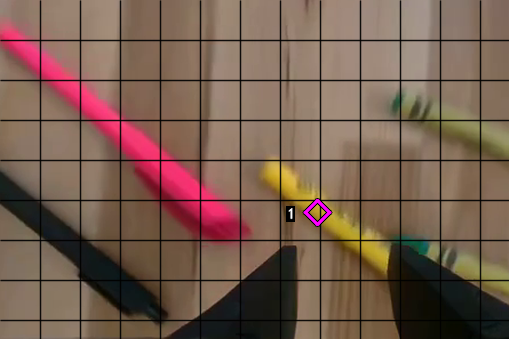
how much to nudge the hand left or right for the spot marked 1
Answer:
Approximately 7 mm to the left.
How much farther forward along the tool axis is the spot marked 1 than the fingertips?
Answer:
That'd be 37 mm.
